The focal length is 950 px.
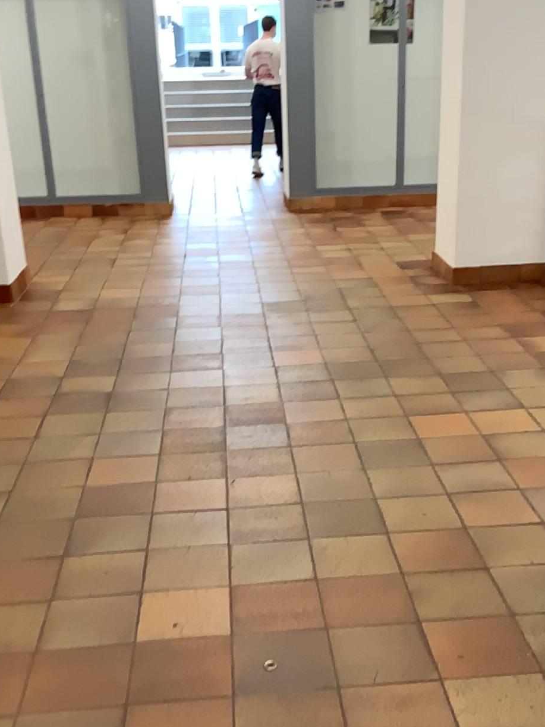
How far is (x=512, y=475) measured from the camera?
10.9 ft

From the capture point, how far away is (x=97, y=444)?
12.3 feet

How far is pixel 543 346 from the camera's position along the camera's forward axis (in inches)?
185

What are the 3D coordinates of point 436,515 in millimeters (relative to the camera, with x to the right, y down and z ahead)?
(540, 501, 3081)

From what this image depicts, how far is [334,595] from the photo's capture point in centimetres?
264

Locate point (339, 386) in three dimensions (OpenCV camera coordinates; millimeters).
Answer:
(300, 104, 4275)

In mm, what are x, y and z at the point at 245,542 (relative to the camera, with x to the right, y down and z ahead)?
(-85, 560, 2950)

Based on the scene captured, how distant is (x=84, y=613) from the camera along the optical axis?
2.60 meters

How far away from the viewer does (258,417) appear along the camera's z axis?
3.95 m

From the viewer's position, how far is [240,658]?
7.82 feet

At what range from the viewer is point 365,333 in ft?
16.3

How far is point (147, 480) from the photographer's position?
3.41m
